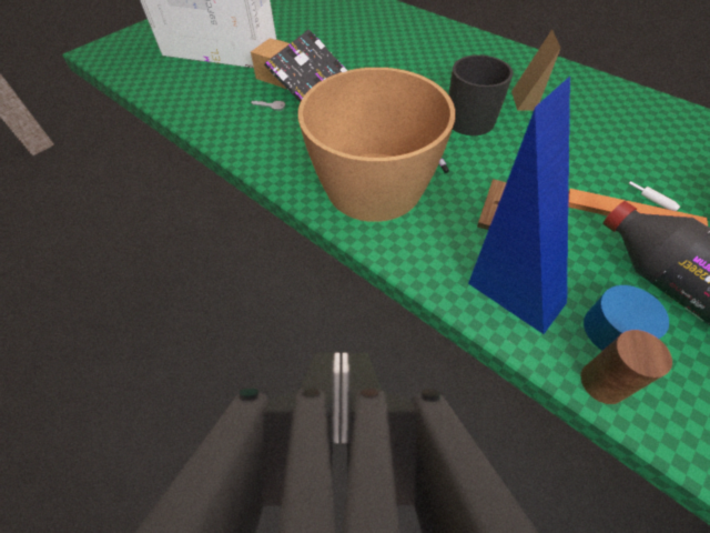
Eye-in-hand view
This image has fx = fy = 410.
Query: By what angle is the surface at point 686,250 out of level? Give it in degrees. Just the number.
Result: 38
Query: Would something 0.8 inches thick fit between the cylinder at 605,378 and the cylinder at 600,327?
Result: No.
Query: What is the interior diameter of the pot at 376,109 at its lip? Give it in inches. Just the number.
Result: 5.8
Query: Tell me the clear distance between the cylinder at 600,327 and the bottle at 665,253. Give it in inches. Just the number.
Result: 1.1
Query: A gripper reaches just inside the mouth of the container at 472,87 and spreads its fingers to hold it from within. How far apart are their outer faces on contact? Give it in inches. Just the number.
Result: 2.6
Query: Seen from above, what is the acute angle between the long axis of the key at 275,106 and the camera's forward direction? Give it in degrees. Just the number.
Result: 74
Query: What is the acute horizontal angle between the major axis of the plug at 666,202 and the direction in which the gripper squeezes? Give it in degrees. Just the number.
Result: 50
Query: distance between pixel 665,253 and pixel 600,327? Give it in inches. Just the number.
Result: 3.5
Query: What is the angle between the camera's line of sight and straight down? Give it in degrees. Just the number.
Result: 35
